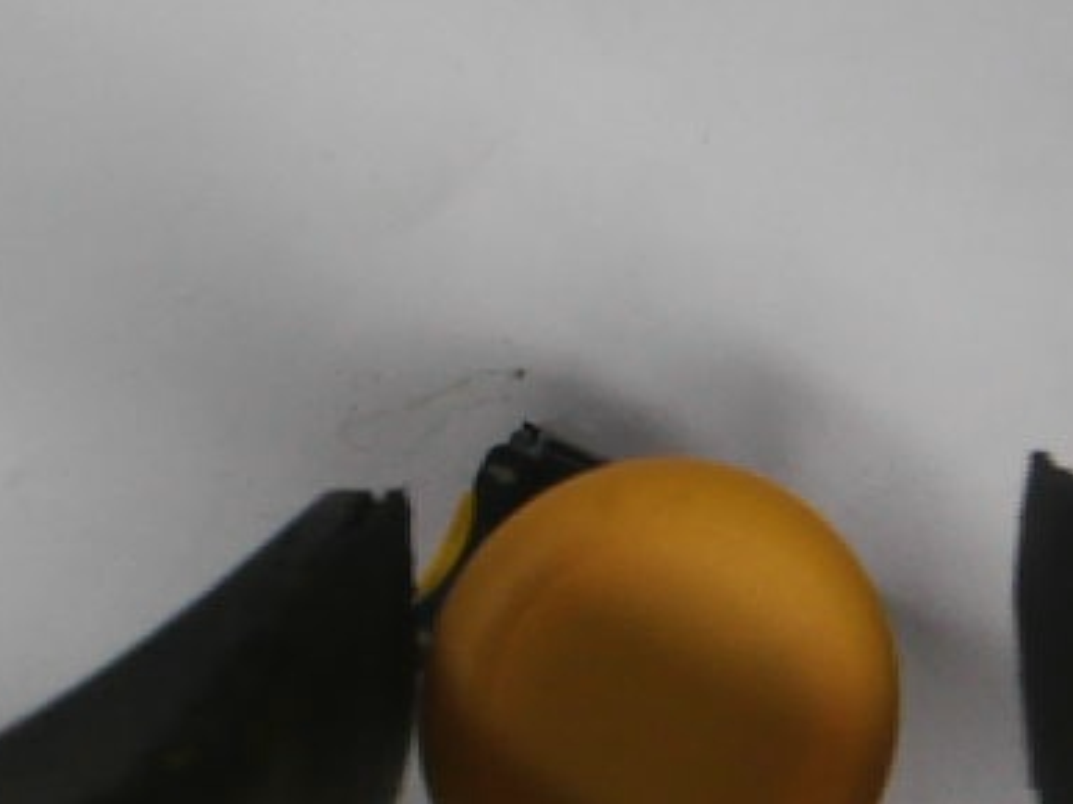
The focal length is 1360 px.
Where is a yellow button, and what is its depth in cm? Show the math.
Position in the image: (661, 683)
Edge pixels: (432, 657), (892, 744)
Apparent size = √((892 − 432)² + (744 − 657)²) = 468 px
Physical size ≈ 3.8 cm
Distance from the camera = focal length × physical size / apparent size = 1360 × 3.8 / 468 = 11.0 cm
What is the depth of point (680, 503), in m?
0.11
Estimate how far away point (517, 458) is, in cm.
14.2
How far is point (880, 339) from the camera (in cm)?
19.2
